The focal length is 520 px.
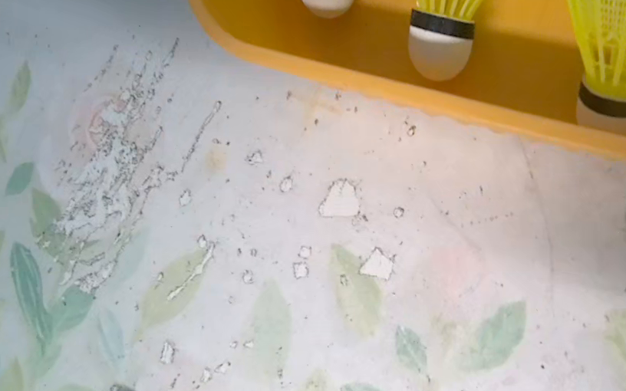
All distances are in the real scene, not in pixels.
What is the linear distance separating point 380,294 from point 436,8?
11.7 cm

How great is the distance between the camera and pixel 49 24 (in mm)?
386

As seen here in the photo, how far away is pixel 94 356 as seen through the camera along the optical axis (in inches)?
13.01

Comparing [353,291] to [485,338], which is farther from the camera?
[353,291]

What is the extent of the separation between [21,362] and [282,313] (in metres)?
0.192

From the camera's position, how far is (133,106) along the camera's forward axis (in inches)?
13.34

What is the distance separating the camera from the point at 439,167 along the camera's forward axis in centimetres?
23.1

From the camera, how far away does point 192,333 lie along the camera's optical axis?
294mm

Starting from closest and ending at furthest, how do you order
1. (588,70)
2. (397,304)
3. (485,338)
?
(588,70) → (485,338) → (397,304)

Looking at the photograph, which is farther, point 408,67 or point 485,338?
point 408,67

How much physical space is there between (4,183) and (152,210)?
0.414ft

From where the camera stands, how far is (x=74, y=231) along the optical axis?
35.1cm

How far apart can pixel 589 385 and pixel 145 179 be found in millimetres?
257

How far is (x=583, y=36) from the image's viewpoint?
164 mm

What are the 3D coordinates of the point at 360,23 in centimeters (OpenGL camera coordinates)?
(2.6, 7.6, -25.9)

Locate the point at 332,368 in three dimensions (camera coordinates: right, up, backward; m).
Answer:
(0.010, -0.078, -0.246)

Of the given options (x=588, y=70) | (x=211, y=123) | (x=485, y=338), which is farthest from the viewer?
(x=211, y=123)

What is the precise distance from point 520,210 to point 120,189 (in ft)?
0.761

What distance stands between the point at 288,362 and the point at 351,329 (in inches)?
1.52

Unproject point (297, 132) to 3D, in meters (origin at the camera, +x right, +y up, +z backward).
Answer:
(-0.005, 0.028, -0.275)

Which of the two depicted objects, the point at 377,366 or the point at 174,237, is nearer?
the point at 377,366

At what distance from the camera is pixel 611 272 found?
184 millimetres

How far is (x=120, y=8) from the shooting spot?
354mm
